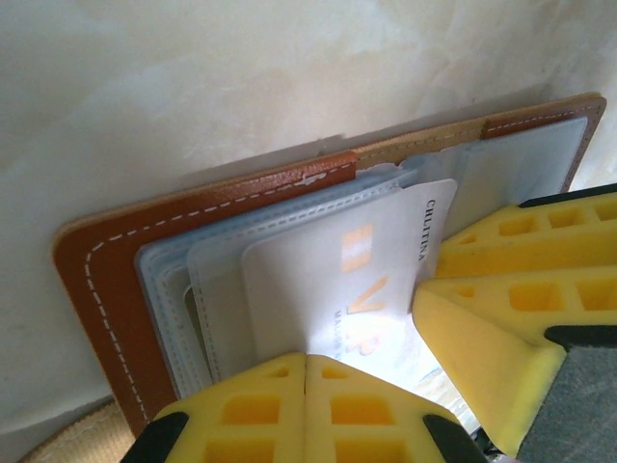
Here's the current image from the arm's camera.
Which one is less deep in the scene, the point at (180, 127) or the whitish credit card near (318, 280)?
the point at (180, 127)
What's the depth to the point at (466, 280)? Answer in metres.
0.098 metres
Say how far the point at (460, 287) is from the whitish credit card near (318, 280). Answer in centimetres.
3.9 centimetres
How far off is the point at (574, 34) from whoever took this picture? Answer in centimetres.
11.3 centimetres
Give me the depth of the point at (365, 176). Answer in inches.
3.4 inches
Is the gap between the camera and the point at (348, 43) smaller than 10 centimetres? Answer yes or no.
yes
